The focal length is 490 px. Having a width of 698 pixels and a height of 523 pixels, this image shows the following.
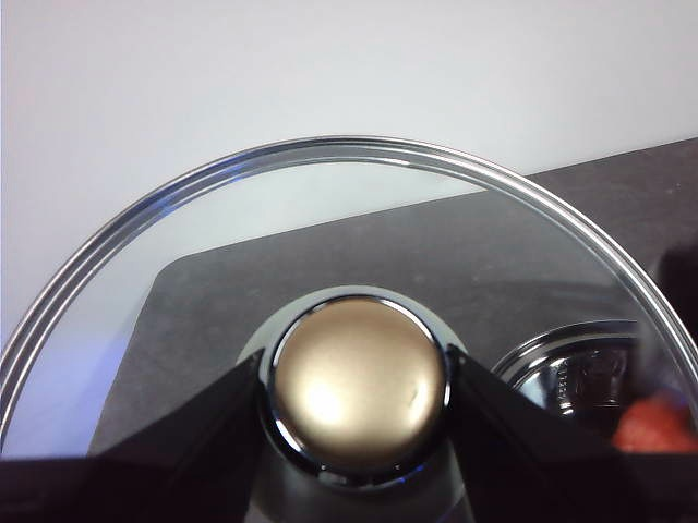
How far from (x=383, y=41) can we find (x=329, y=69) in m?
0.085

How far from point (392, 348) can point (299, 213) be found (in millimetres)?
772

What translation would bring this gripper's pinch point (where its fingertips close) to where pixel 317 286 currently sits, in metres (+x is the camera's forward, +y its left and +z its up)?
(0.626, 0.060, -0.010)

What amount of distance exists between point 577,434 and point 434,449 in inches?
1.03

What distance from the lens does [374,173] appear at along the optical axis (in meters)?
0.831

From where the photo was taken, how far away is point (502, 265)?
2.291 feet

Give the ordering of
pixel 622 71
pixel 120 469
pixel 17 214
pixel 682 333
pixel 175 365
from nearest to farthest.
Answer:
pixel 120 469 → pixel 682 333 → pixel 175 365 → pixel 622 71 → pixel 17 214

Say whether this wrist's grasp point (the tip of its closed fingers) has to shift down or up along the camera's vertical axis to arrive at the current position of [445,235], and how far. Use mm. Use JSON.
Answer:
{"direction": "up", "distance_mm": 68}

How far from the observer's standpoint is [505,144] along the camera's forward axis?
0.805 m

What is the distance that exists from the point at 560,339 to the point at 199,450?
375 mm

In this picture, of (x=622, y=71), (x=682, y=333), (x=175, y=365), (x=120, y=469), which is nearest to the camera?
(x=120, y=469)

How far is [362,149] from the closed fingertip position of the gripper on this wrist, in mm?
86

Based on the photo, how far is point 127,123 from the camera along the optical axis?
2.440ft

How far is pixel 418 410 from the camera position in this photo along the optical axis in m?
0.097

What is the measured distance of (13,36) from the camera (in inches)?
26.20

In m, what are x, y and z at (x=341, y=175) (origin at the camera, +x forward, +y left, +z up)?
(0.829, 0.026, 0.145)

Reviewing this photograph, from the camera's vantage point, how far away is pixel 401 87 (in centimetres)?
74.3

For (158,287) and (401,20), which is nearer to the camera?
(401,20)

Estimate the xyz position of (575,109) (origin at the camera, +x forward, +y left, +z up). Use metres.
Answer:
(0.780, -0.341, 0.239)

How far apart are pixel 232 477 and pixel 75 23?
761 mm

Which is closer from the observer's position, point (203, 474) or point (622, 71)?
point (203, 474)

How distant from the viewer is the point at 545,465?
0.074 metres

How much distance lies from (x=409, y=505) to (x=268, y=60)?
70.9 centimetres

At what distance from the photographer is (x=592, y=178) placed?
811 mm

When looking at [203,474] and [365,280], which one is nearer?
[203,474]

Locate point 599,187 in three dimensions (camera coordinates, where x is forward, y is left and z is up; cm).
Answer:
(78.7, -38.3, 11.7)

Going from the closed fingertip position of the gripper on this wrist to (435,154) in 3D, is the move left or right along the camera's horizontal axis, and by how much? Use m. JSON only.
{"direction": "right", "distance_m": 0.029}
